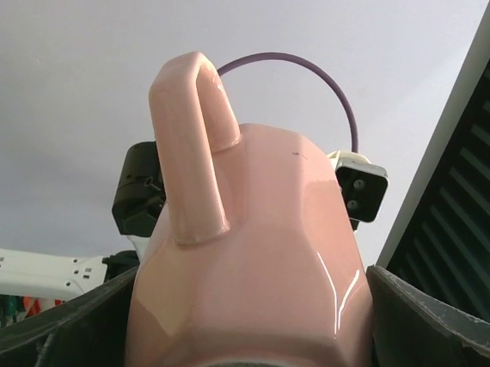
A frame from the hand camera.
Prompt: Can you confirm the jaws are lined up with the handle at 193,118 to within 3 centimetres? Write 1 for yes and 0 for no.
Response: 0

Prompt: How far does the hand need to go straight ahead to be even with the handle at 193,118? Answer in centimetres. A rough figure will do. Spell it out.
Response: One centimetre.

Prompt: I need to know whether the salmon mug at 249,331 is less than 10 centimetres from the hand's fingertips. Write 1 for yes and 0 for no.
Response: 1

